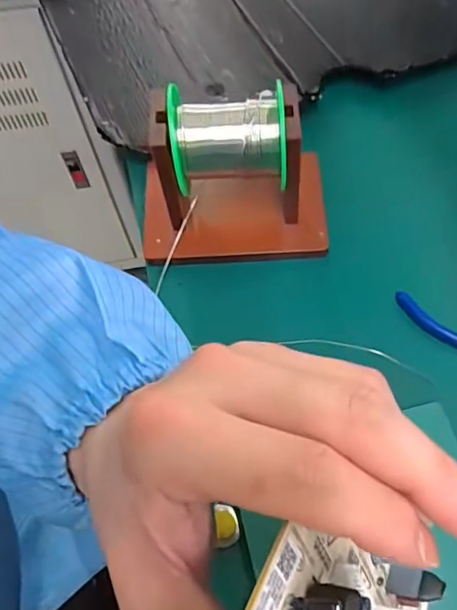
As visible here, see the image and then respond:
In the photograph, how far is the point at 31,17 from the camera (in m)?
0.760

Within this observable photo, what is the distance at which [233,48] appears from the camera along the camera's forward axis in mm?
517

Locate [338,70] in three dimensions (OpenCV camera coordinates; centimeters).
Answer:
(10.2, -19.9, 47.3)

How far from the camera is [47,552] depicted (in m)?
0.388

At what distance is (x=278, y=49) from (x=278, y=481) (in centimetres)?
48.3

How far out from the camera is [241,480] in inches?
4.71

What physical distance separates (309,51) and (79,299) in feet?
1.224

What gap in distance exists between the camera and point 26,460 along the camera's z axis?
0.626 ft

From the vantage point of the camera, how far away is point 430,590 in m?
0.168

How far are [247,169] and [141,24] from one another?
26.0 cm

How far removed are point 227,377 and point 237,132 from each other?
0.254 m

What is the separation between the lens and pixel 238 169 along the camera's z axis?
37.0 centimetres

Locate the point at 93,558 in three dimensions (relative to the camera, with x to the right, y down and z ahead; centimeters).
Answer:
(-10.3, 20.3, 39.2)

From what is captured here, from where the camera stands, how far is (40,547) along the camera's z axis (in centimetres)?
38.8

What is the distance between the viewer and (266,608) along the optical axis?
0.112m

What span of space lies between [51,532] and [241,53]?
449mm

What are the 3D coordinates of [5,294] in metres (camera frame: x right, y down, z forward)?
(-0.089, -0.001, 0.225)
